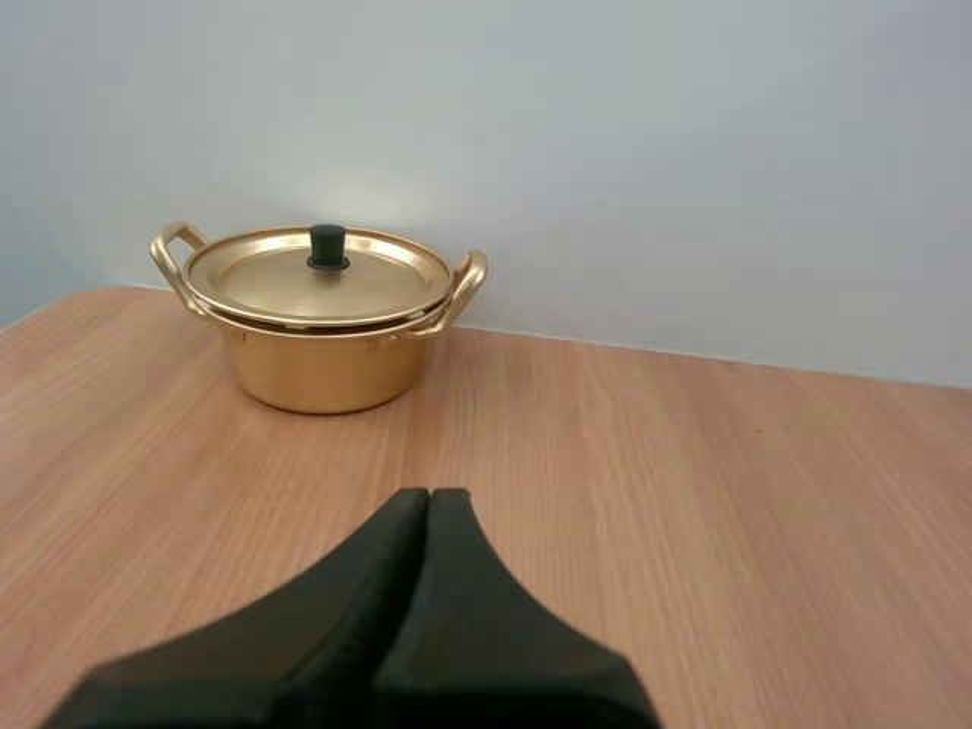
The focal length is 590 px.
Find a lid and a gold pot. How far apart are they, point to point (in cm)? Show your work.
Lid: at (322, 274), depth ≈ 37.7 cm
Gold pot: at (328, 312), depth ≈ 33.4 cm
Offset in the image plane ≈ 3.2 cm
Depth offset = 37.7 - 33.4 = 4.3 cm
Distance = sqrt(offset in the image plane^2 + depth offset^2) = sqrt(3.2^2 + 4.3^2) = 5.4 cm
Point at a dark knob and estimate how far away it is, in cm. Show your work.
Pixel: (325, 236)
Edge pixels: (328, 225), (328, 269)
Size in pixels = 269 - 225 = 44 px
Physical size ≈ 2.8 cm
Depth = focal length * physical size / size in pixels = 590 * 2.8 / 44 = 37.5 cm
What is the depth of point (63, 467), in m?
0.310
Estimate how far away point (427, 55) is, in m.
0.401
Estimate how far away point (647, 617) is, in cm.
27.1
